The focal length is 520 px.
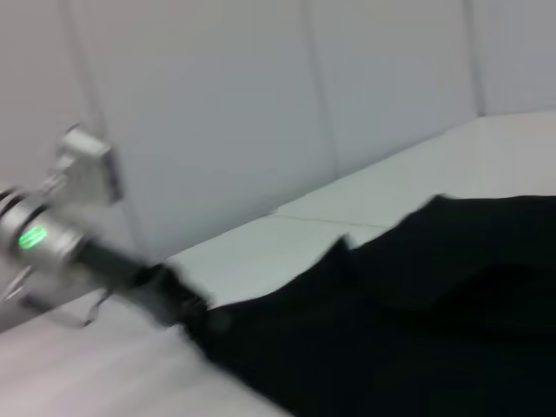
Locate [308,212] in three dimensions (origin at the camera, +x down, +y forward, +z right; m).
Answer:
(0.004, 0.838, 0.040)

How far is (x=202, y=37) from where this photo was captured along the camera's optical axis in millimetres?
815

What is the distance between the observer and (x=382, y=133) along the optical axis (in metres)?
1.052

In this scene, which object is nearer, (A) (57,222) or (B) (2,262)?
(A) (57,222)

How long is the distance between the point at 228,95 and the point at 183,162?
13.1cm

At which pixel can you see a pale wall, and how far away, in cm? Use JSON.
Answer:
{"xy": [261, 104], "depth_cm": 89.1}

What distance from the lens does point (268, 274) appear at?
24.20 inches

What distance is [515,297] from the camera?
1.383 feet

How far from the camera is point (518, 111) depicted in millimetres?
1143

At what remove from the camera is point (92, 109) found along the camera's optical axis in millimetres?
744

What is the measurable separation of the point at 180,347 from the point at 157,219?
35.9 centimetres

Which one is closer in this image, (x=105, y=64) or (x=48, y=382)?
(x=48, y=382)

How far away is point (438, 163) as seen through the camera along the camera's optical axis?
0.922 m

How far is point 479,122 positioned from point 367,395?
3.255ft

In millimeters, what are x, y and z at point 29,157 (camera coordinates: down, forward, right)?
(-70, 710, -340)

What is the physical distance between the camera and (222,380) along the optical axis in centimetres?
41.6

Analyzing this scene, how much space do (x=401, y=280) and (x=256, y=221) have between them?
40.6 cm
